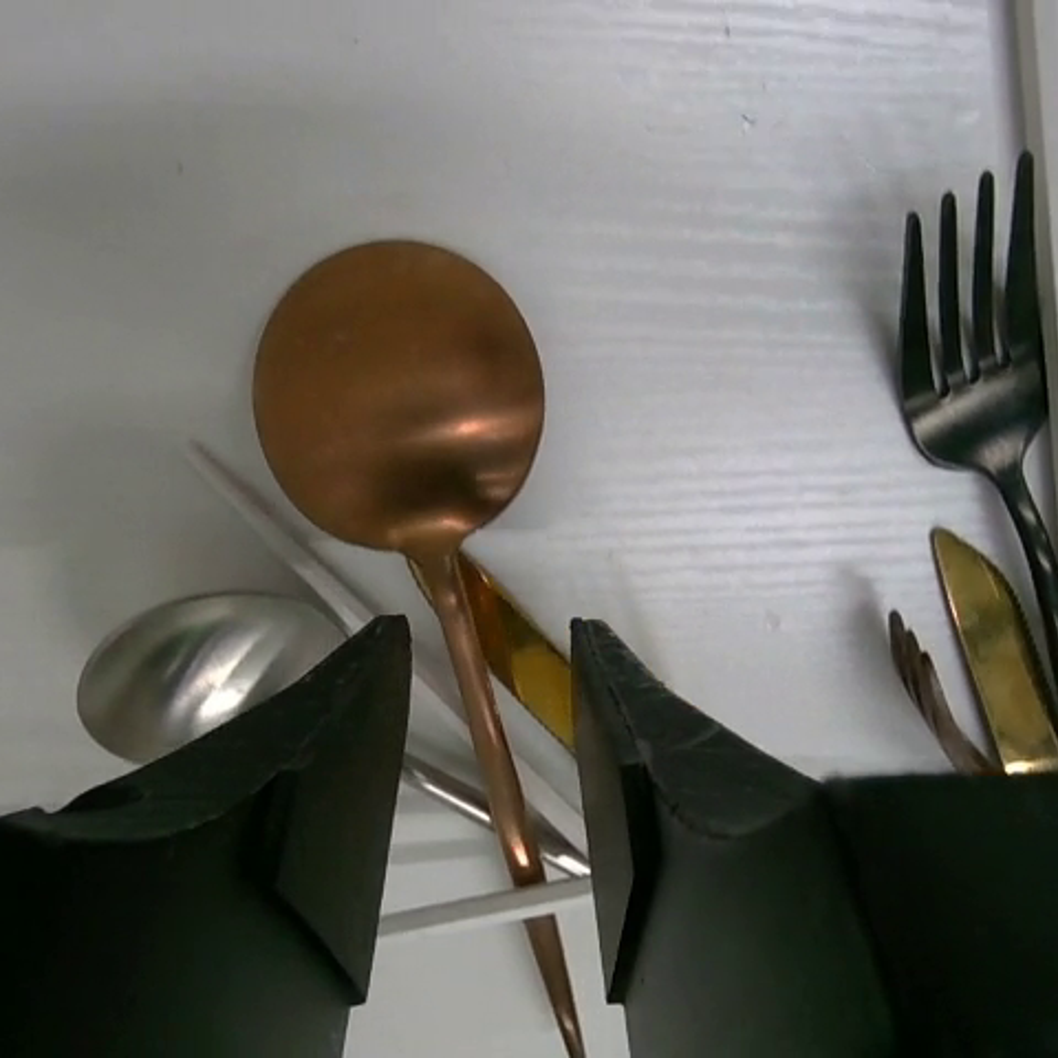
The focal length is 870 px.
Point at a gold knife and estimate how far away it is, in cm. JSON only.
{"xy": [988, 622], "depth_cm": 18.3}
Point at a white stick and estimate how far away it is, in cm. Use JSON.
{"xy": [534, 902], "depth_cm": 20.4}
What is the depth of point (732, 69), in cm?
13.6
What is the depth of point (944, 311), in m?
0.15
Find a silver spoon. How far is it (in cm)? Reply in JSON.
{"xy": [190, 662], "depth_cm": 15.7}
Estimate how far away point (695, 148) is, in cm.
14.1
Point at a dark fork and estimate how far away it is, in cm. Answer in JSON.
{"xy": [975, 413], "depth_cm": 16.2}
